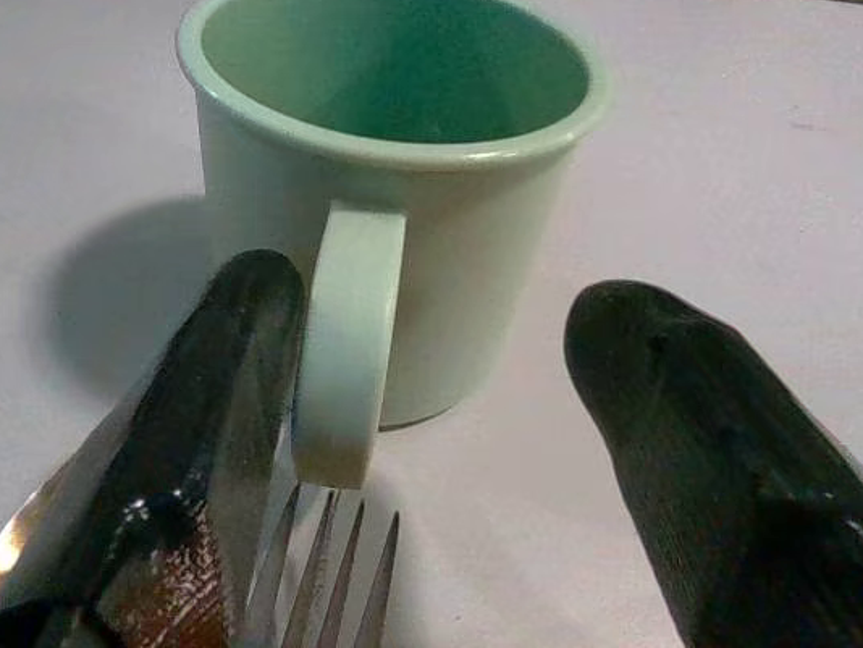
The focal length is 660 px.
the handle at (348, 332) actual length ... 4.4 cm
closer: the fork at (259, 616) or the mint-green mug at (395, 115) ... the fork
the handle at (348, 332) width, estimated ... 1.2 cm
the handle at (348, 332) z distance from camera ... 9.4 cm
